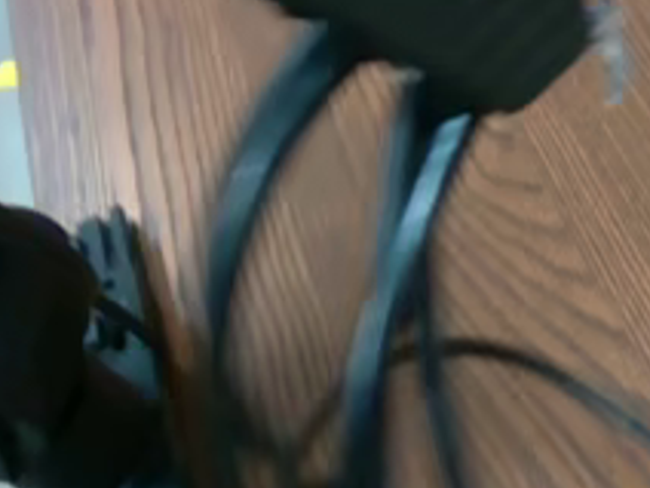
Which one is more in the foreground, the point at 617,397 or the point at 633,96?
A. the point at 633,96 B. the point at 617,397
B
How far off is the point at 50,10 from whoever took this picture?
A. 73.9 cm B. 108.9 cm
A
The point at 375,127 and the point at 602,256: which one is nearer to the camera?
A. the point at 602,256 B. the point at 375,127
A
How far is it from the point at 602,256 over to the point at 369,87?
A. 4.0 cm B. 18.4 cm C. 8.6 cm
B
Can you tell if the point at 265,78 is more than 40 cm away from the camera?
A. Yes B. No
A
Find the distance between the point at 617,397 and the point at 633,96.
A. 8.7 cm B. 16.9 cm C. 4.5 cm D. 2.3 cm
B
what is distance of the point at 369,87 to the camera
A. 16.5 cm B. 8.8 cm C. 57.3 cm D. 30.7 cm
C
